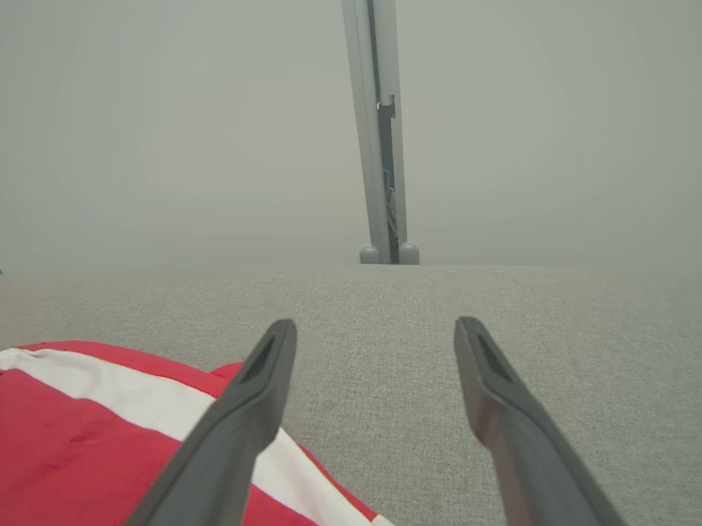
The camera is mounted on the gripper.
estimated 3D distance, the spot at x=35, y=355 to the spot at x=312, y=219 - 55 cm
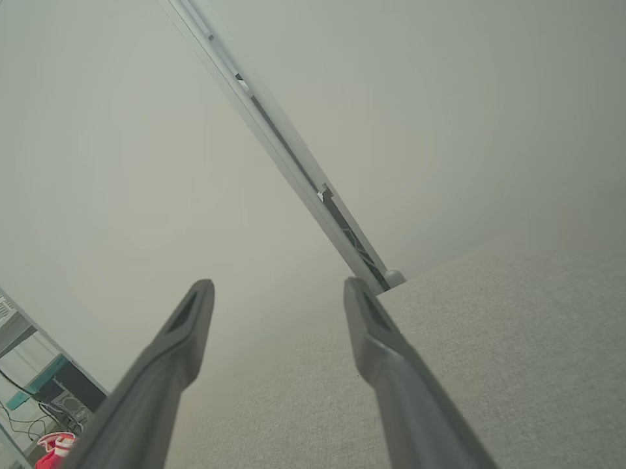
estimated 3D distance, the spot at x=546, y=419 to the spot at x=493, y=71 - 62 cm
